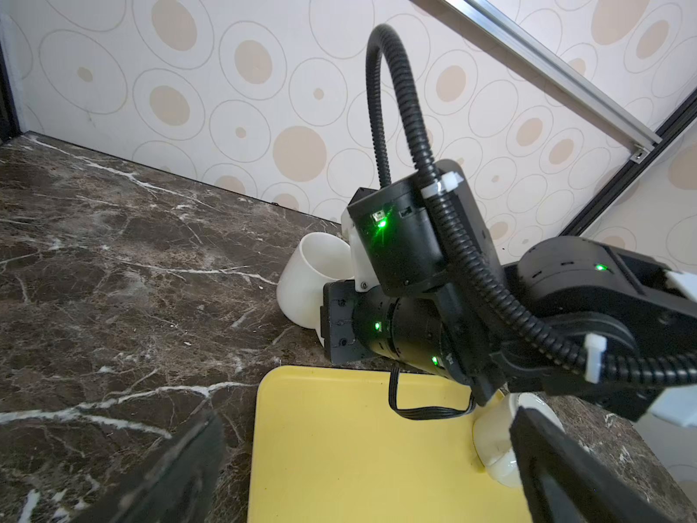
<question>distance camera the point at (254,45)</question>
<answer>Around 482 mm.</answer>
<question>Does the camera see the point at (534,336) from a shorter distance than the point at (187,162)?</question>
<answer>Yes.</answer>
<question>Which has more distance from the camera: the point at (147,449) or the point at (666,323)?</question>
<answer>The point at (147,449).</answer>
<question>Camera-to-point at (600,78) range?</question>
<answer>Around 560 mm.</answer>
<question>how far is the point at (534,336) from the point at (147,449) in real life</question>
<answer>Around 311 mm.</answer>
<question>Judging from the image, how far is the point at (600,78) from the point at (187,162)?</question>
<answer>Around 833 mm.</answer>
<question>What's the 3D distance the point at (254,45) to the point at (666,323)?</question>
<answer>Around 580 mm.</answer>
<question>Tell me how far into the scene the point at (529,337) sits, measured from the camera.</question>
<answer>Around 121 mm.</answer>
